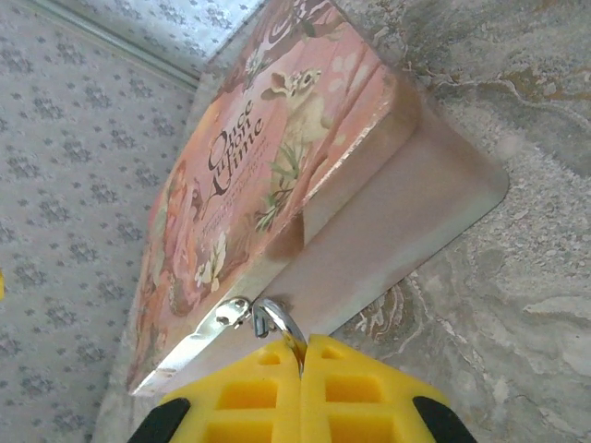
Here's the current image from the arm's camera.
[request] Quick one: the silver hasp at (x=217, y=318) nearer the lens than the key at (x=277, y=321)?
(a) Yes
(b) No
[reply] b
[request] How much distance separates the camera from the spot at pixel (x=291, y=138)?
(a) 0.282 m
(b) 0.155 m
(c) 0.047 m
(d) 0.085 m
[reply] b
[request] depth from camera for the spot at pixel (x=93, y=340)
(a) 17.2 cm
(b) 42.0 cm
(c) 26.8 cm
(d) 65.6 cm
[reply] d
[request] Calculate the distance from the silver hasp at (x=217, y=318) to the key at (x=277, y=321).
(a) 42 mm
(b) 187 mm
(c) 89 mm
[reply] c
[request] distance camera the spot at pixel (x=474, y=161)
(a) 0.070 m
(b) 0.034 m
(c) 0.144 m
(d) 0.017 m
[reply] c
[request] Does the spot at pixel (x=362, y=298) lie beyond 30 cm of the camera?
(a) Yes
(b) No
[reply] b
